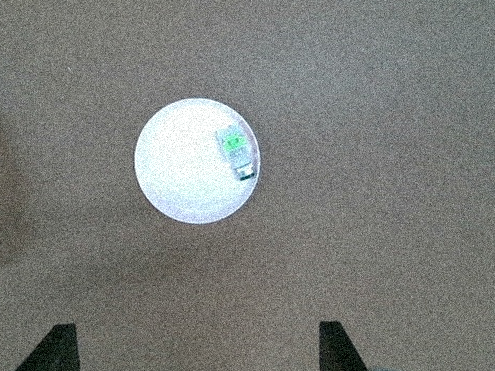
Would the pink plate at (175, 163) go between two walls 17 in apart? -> yes
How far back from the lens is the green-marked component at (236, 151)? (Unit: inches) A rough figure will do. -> Somewhere near 23 in.
